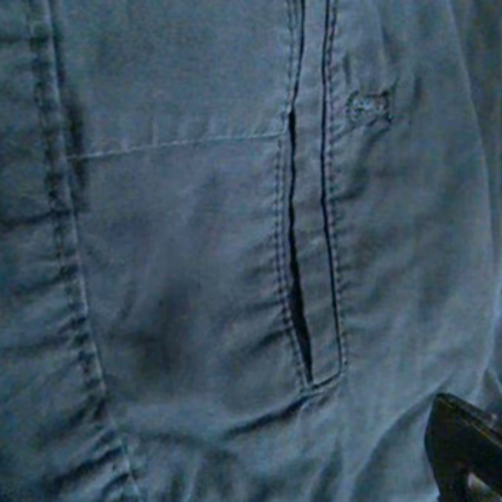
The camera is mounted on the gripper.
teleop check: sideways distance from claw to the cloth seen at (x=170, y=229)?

Left by 0.7 centimetres.

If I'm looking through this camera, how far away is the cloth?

10.1 centimetres.

